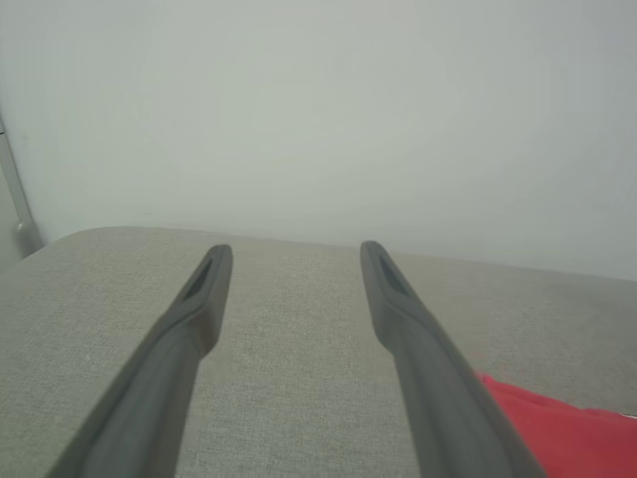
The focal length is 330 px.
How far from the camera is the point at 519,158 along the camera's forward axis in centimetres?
60.0

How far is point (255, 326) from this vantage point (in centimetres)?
32.0

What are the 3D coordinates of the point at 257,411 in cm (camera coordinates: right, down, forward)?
(-4.6, 12.9, 24.4)

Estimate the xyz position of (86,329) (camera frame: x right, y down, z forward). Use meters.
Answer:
(-0.218, 0.085, 0.298)

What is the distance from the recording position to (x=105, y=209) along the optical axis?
70.1cm

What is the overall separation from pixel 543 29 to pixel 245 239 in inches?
22.94

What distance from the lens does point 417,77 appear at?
546mm

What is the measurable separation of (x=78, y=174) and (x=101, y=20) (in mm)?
311

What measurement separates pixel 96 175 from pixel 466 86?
745 millimetres

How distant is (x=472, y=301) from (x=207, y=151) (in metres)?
0.525

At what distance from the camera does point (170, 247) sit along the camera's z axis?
1.491 feet

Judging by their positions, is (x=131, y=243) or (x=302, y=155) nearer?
(x=131, y=243)

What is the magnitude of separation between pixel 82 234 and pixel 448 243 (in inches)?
26.31

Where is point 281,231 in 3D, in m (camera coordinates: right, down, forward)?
(-0.079, -0.017, 0.692)

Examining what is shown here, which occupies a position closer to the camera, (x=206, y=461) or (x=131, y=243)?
(x=206, y=461)

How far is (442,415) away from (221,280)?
0.196 feet

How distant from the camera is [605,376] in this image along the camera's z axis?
0.304 meters

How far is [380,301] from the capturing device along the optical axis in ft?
0.272

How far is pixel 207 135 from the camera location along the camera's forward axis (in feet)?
2.004

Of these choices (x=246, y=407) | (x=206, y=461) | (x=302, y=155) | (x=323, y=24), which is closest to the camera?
(x=206, y=461)

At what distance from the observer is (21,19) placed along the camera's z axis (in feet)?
1.739

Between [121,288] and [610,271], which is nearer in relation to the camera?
[121,288]

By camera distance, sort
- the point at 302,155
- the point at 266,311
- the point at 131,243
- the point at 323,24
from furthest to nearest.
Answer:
the point at 302,155 > the point at 323,24 > the point at 131,243 > the point at 266,311
